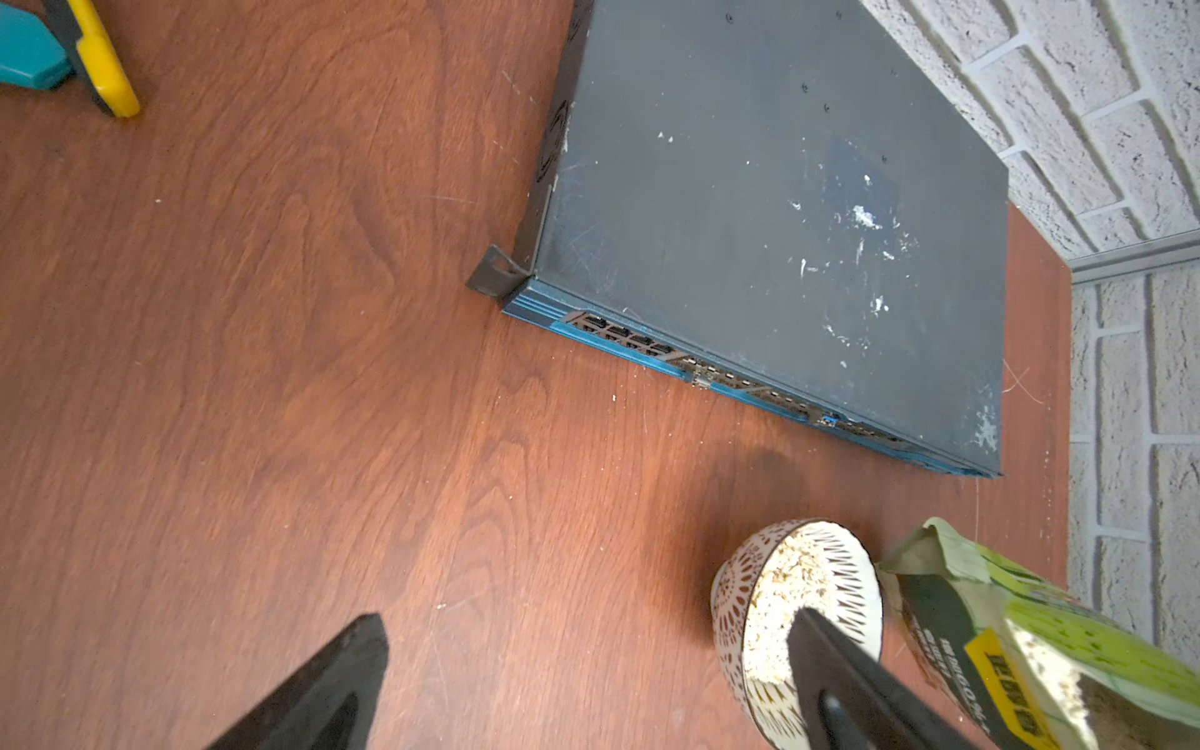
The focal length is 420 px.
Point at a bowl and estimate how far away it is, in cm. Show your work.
Pixel: (730, 597)
Opposite edges: (735, 697), (856, 538)
Size in pixels = √((856 − 735)² + (697 − 538)²) = 200 px
Physical size ≈ 11.1 cm
Distance from the camera = focal length × physical size / size in pixels = 420 × 11.1 / 200 = 23.3 cm
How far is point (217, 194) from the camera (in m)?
0.166
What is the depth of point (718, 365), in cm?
23.0
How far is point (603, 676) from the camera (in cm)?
22.7
